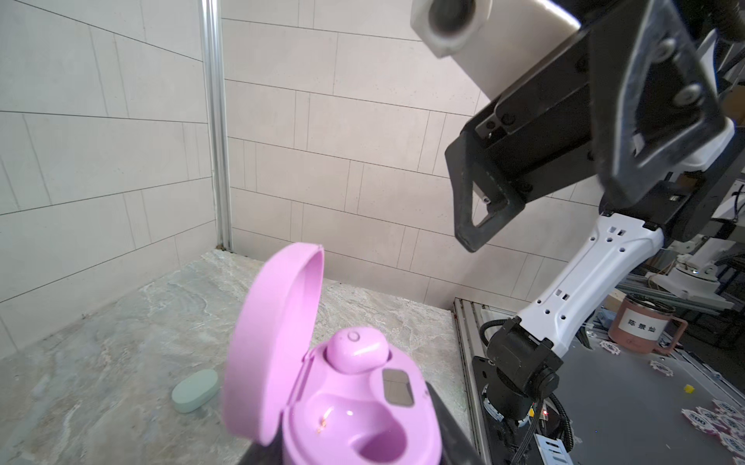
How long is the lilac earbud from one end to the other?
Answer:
2.0 cm.
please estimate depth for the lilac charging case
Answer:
7.0 cm.
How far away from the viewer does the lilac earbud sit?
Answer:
8.3 cm.
